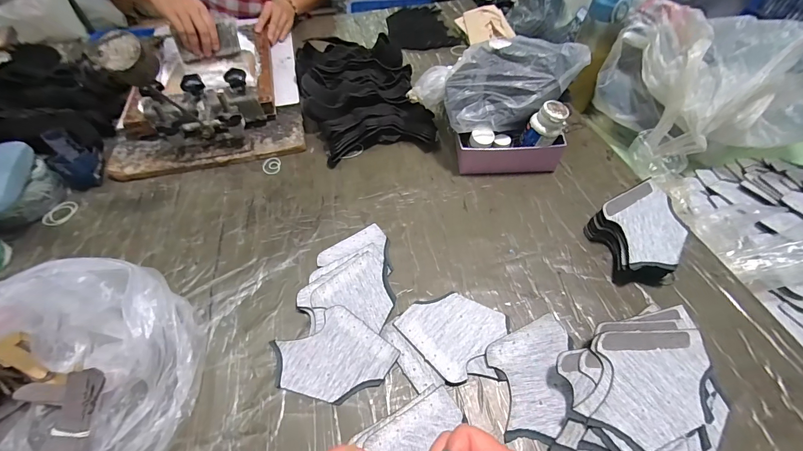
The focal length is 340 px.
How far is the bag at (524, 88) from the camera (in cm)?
54.5
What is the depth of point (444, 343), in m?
0.432
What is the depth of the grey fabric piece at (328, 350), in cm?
40.9
